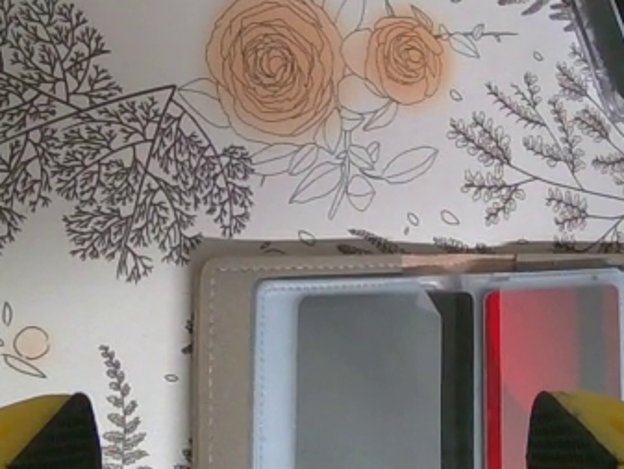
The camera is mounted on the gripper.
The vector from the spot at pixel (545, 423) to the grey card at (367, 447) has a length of 11cm.
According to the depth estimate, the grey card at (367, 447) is 19cm from the camera.
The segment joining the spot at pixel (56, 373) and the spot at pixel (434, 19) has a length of 14cm.
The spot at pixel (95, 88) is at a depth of 17cm.
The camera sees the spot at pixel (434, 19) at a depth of 21cm.
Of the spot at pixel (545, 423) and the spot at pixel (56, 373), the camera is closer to the spot at pixel (545, 423).
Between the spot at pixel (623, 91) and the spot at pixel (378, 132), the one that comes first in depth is the spot at pixel (378, 132).
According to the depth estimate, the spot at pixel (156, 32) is 17cm from the camera.
